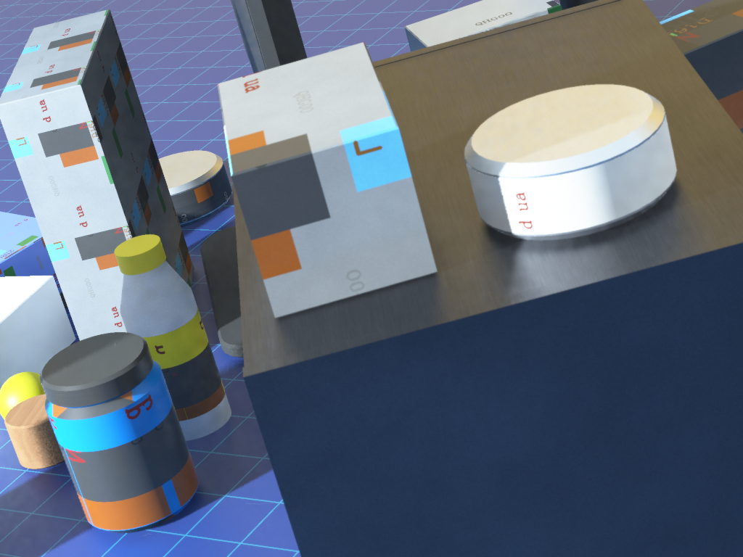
Need depth of the can located at (571, 162) from the camera. Roughly is fine. Reply in plain English.

Looks like 0.8 m.

Need depth of the bottle located at (172, 334) from the camera. Roughly is fine. Reply in plain English.

Looks like 1.3 m.

Need depth of the cylinder located at (33, 434) from the camera. Roughly is fine. Reply in plain English.

Looks like 1.3 m.

Need depth of the box located at (88, 163) from the camera. Roughly is fine. Reply in plain English.

Looks like 1.3 m.

Need depth of the point at (199, 217) from the camera. Roughly is fine. Reply in plain English.

Looks like 1.6 m.

Need depth of the point at (249, 7) from the camera. Roughly is fine. Reply in plain English.

Looks like 1.1 m.

I want to know how far the point at (614, 215) is from the camera. Roughly is fine. Reply in plain English.

The depth is 0.8 m.

From the camera's point of view, which is nearer: the point at (397, 36) or the point at (416, 42)? Reply in plain English.

I'd say the point at (416, 42).

